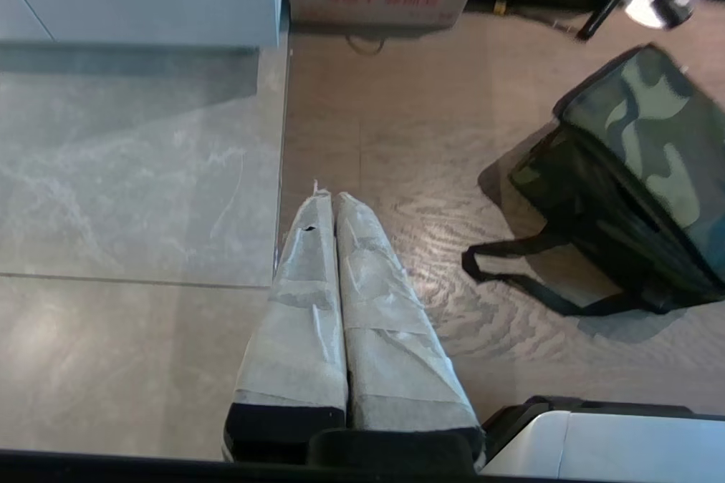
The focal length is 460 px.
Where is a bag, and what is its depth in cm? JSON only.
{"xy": [630, 179], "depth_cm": 56.9}
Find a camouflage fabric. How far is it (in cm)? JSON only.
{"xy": [640, 108], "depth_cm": 59.1}
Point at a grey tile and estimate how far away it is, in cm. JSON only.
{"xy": [107, 181], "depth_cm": 74.6}
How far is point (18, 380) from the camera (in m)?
0.657
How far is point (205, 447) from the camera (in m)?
0.631
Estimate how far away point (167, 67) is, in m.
0.815
